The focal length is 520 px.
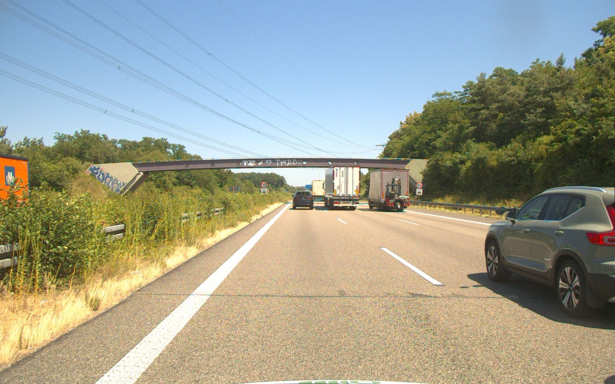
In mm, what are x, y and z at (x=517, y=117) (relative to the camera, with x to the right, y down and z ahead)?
(19272, -6415, 48543)

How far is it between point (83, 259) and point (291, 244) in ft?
26.3

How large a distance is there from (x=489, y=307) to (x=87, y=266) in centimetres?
595

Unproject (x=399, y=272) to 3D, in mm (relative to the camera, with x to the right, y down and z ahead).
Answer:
(1696, 1552, 10040)

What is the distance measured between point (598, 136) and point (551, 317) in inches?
1092

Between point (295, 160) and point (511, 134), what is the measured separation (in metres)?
36.5

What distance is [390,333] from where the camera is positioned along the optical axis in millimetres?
5696

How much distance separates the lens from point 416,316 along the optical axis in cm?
651

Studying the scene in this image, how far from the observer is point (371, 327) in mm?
5967

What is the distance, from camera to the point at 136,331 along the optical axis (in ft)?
18.6

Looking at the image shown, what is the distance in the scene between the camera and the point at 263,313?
21.7ft

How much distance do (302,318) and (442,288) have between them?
298 centimetres

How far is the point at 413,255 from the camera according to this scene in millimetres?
12696

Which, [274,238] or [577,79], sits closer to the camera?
[274,238]

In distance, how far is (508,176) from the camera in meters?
46.9

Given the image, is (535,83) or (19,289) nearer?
(19,289)

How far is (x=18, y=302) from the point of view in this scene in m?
6.38

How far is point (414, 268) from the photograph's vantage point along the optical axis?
10544 millimetres

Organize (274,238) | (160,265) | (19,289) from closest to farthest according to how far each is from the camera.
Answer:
1. (19,289)
2. (160,265)
3. (274,238)

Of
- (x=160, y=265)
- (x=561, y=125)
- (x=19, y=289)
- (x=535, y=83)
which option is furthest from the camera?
(x=535, y=83)

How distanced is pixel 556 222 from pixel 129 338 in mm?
5792

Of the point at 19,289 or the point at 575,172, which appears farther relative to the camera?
the point at 575,172

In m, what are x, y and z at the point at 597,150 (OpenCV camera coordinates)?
(17.07, -2.19, 31.02)
